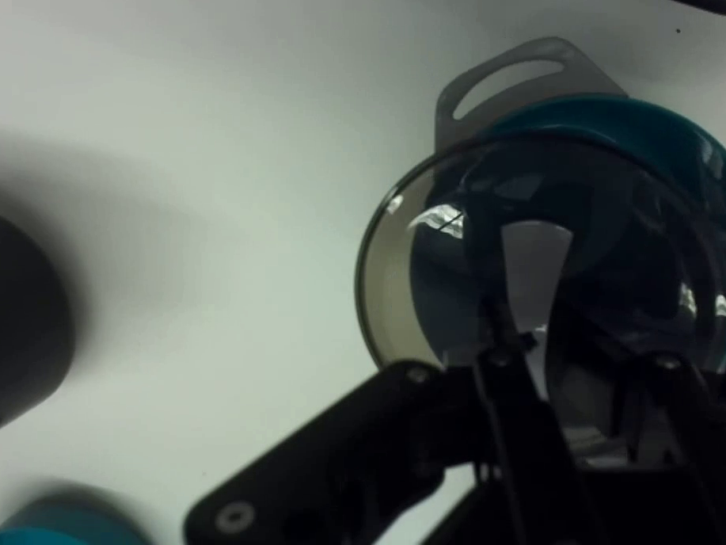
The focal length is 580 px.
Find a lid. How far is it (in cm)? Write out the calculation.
Pixel: (531, 229)
Edges: (361, 251), (719, 249)
Apparent size = √((719 − 361)² + (251 − 249)²) = 358 px
Physical size ≈ 10.3 cm
Depth = focal length × physical size / apparent size = 580 × 10.3 / 358 = 16.7 cm
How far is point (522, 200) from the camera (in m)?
0.167
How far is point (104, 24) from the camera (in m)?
0.263
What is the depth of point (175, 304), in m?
0.299
